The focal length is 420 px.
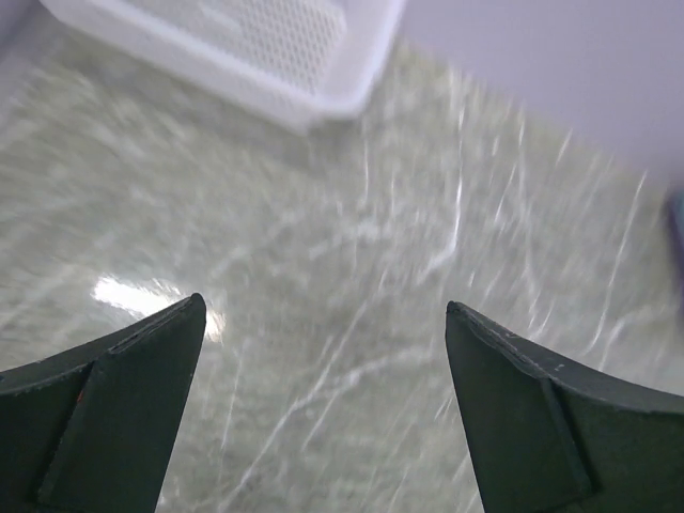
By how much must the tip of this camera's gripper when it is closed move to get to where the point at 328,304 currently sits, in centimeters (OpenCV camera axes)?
(-0.6, 2.8, 28.0)

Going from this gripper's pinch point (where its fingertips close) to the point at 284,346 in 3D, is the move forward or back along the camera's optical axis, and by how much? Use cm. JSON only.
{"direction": "forward", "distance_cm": 25.4}

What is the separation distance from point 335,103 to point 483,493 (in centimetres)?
33.1

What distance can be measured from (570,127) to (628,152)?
10.2 cm

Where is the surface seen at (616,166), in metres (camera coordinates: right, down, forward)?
(0.427, -0.144, 0.641)

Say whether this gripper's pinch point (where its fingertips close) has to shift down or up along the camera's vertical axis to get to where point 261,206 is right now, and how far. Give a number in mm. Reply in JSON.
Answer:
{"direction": "up", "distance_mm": 72}

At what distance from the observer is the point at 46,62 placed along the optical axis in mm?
401

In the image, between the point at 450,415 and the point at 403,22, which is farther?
the point at 403,22

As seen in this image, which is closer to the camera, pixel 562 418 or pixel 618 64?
pixel 562 418

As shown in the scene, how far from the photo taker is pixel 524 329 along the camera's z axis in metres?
0.502

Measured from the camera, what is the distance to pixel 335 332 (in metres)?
0.424

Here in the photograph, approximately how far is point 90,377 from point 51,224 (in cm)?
35.2

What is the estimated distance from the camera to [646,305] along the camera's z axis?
583mm

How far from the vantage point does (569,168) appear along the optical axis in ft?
1.982

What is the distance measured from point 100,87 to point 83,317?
0.752 feet

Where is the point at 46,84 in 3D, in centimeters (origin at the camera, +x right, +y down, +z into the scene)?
(-28.1, -16.7, 39.5)

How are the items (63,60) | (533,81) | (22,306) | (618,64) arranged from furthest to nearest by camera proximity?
(533,81), (618,64), (63,60), (22,306)

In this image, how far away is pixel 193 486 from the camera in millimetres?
348

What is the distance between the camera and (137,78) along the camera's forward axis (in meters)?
0.426

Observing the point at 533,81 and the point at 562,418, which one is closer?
the point at 562,418

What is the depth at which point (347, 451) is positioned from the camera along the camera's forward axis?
0.397 metres

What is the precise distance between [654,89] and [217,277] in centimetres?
58.3

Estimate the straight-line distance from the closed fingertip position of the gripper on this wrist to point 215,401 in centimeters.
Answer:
26.8

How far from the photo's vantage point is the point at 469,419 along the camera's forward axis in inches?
4.89

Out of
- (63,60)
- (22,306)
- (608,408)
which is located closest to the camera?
(608,408)

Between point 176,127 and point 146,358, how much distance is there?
37.8 cm

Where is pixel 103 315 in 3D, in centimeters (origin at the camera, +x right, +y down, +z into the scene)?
(-20.6, 4.9, 35.9)
